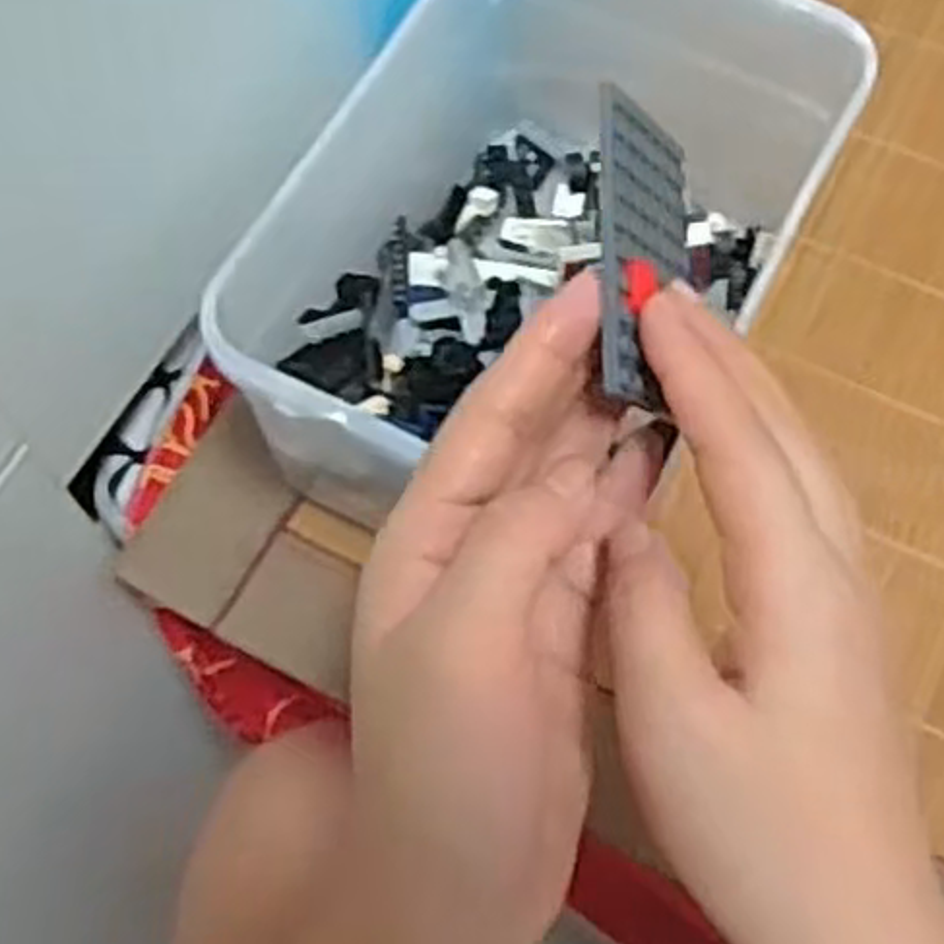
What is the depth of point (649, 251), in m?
0.336
